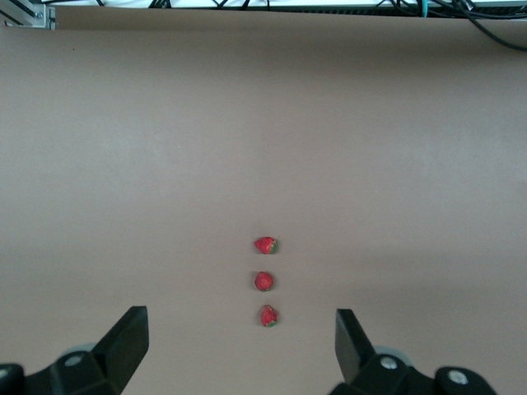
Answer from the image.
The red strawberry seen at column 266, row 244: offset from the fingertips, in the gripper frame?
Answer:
Right 16 mm, then down 66 mm, then forward 389 mm.
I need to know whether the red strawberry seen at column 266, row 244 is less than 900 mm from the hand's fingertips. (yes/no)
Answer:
Yes.
